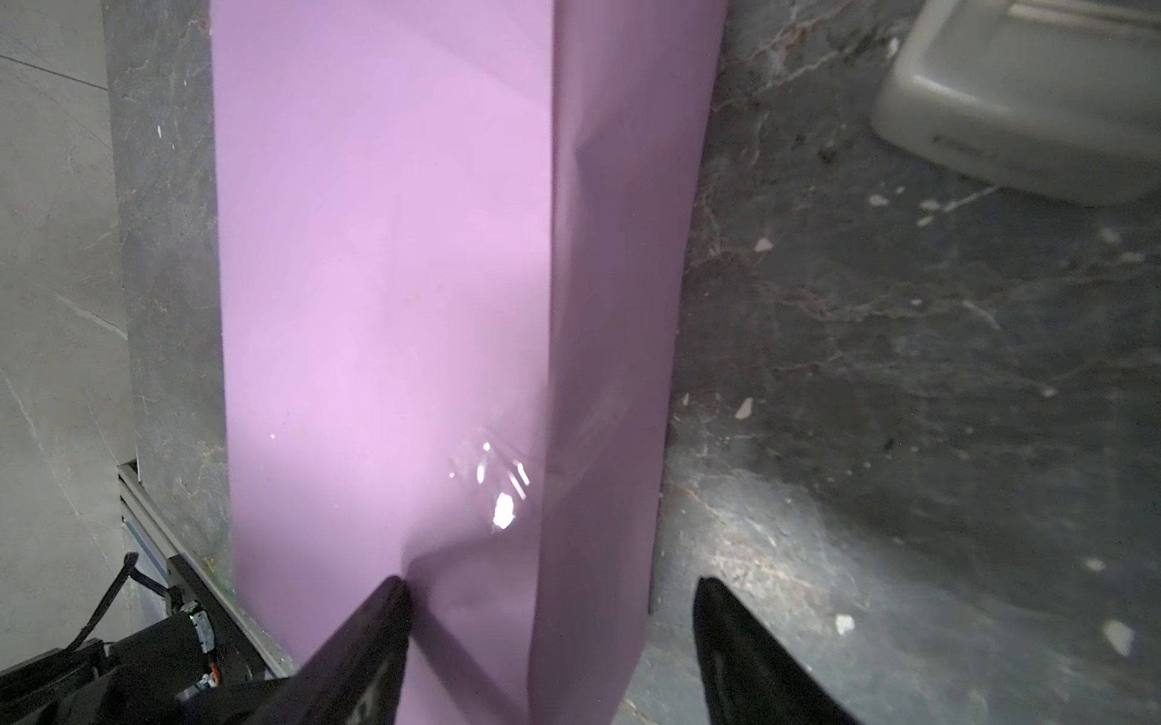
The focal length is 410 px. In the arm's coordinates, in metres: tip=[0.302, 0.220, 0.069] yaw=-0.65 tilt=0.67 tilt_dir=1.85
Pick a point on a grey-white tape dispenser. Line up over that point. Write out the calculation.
Grey-white tape dispenser: at (1036, 94)
Spot straight below the gripper: (552, 594)
Error right in the image ≈ 0.079 m
Error up in the image ≈ 0.094 m
Image right, in the arm's axes = (cos(yaw), sin(yaw)) = (cos(-0.65), sin(-0.65)) = (0.796, -0.605)
Image up, in the arm's axes = (-sin(yaw), cos(yaw)) = (0.605, 0.796)
Move = error right × image right + error up × image up = 0.079 × (0.796, -0.605) + 0.094 × (0.605, 0.796) = (0.120, 0.027) m
Goal = tip + move = (0.302, 0.220) + (0.120, 0.027) = (0.422, 0.247) m
Length of the move = √(0.120² + 0.027²) = 0.123 m
Lined up before moving (within 0.02 m)? 0.123 ≥ 0.02, so no
